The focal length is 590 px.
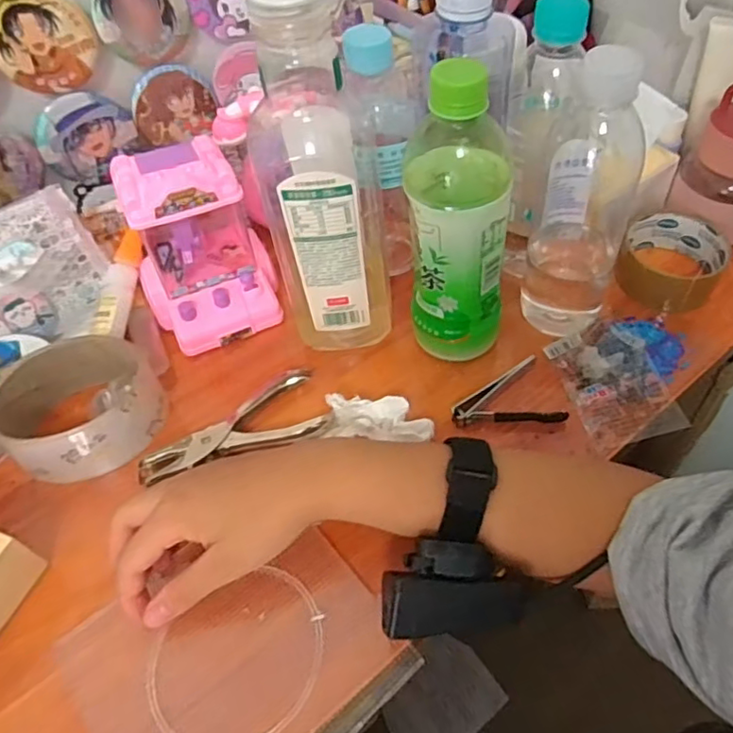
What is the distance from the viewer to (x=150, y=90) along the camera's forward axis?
0.499 m

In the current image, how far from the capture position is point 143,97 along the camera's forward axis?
0.501m

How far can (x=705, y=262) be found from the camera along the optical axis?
1.480ft

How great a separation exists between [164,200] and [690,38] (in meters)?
0.426

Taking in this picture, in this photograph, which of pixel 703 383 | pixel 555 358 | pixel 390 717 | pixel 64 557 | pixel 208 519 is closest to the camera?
pixel 208 519

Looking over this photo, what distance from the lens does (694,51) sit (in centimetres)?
43.4

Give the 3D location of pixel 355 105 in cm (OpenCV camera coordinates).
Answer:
(-0.6, -17.4, 38.3)

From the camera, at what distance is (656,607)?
11.16 inches

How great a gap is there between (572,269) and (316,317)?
20.0cm

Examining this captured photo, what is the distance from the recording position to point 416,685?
93.8 centimetres

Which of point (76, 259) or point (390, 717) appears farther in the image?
point (390, 717)

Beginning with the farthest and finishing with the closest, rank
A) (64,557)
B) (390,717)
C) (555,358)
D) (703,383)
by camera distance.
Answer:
(390,717), (703,383), (555,358), (64,557)

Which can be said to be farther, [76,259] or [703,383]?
[703,383]

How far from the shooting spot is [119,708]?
12.97 inches

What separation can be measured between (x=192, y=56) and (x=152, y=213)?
202mm

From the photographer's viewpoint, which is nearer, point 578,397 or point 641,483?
point 641,483

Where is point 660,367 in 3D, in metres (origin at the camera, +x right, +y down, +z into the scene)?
(0.218, 0.001, 0.416)

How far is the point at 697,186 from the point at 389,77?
0.264 m

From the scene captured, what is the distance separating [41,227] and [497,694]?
2.935ft

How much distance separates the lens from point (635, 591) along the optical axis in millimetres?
296

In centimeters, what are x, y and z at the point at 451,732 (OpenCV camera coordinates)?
(13.3, 53.7, 91.3)

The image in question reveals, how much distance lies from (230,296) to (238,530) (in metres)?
0.199

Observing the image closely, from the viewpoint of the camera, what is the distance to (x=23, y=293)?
44.2 centimetres
